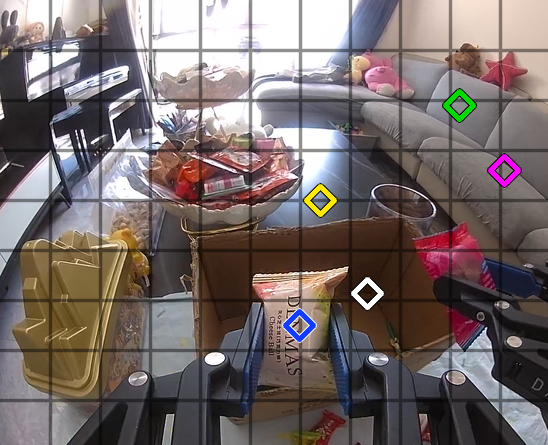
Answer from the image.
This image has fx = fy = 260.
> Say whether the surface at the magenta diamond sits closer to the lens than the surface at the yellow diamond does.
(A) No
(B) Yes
A
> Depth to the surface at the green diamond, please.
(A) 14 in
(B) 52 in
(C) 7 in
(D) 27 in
B
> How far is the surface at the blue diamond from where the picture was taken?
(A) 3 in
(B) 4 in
B
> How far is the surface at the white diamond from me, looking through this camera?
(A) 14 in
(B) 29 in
A
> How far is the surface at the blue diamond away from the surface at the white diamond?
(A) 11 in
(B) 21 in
A
